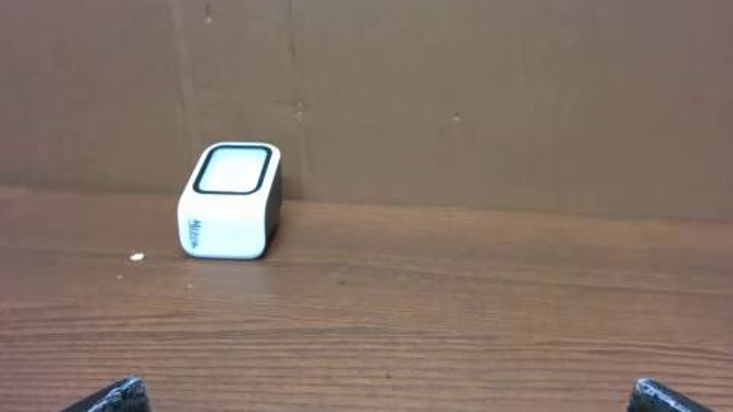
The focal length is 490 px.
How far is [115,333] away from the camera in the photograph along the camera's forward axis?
40.1 cm

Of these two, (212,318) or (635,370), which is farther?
(212,318)

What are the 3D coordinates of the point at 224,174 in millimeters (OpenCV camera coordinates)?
(-150, -33, 531)

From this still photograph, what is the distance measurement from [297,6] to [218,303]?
346 millimetres

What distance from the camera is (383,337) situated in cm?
39.4

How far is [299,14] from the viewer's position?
575mm

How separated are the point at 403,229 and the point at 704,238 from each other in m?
0.350

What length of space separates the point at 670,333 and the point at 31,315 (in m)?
0.540

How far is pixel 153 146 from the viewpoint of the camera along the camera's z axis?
66.8 centimetres

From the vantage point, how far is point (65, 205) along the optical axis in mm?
647

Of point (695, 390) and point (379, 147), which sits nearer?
point (695, 390)

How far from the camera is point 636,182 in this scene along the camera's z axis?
597 mm

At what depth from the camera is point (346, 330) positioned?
0.401 metres

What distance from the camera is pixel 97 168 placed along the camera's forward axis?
0.694 m

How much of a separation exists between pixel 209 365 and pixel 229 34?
1.308 feet

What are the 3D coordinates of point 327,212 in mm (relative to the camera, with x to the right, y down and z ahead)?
(-48, 9, 623)

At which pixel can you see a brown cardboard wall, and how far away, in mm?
(511,76), 570 mm

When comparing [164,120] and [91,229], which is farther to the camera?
[164,120]
